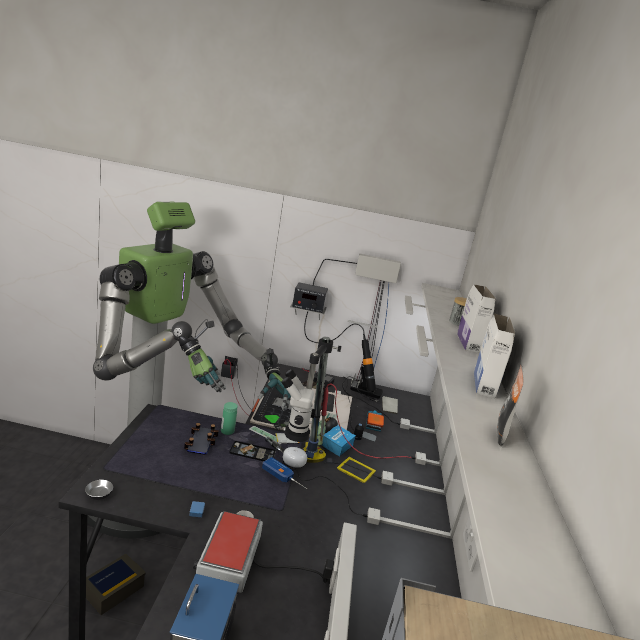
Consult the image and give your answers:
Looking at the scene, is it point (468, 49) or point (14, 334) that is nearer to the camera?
point (468, 49)

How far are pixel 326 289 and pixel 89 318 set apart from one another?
1296 mm

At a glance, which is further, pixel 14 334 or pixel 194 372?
pixel 14 334

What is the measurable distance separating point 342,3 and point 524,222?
1.246 m

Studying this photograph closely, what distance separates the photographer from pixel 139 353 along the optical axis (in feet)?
6.075

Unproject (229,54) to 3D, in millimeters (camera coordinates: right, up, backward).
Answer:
(-394, 1157, -2252)

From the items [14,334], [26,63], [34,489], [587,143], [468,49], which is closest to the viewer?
[587,143]

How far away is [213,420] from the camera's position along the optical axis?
6.859 ft

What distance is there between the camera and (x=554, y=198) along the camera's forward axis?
140.5 centimetres

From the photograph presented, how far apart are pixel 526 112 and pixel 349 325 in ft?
3.978

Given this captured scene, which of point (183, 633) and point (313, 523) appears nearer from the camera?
point (183, 633)

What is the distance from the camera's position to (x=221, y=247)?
253.7 centimetres

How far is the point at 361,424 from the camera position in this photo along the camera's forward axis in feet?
7.021

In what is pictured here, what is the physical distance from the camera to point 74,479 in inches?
106.37

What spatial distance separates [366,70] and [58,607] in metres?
2.523

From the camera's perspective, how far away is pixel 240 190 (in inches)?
95.79

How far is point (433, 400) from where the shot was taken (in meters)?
2.526

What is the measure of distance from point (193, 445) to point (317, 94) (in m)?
1.559

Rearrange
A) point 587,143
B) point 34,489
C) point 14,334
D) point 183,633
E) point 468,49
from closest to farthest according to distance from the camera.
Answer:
point 183,633
point 587,143
point 468,49
point 34,489
point 14,334

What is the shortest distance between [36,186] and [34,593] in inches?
72.44

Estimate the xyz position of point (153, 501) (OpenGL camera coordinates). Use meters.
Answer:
(-0.522, -0.569, -1.621)

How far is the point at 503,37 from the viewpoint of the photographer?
6.893ft

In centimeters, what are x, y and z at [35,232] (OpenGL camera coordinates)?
(-145.2, 44.6, -263.6)
